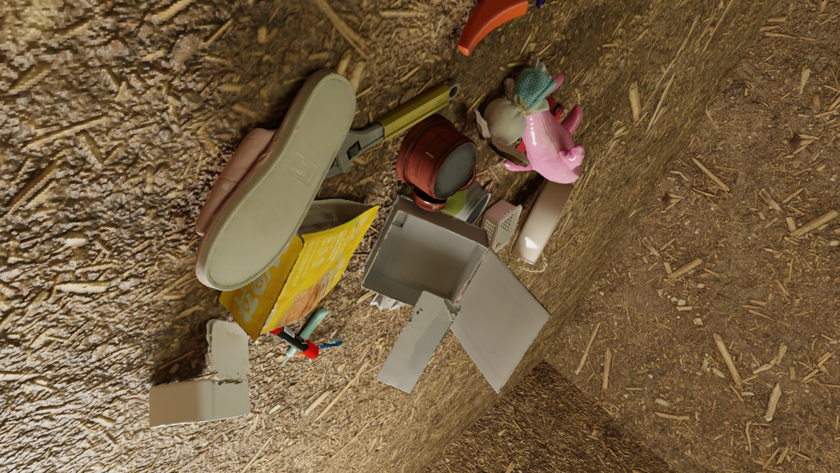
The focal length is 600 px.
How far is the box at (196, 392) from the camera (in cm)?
81.1
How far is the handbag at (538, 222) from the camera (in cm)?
146.5
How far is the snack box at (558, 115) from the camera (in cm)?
124.0
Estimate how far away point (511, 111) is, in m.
0.952
